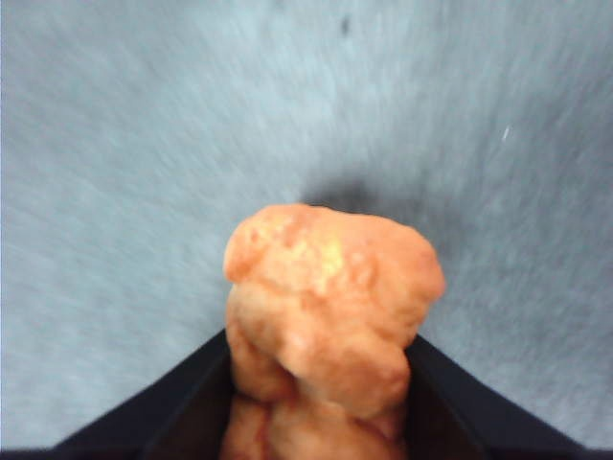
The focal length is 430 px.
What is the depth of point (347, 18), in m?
0.149
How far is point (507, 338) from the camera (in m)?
0.139
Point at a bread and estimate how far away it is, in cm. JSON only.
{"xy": [330, 307], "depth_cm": 8.7}
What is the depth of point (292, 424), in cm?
8.6
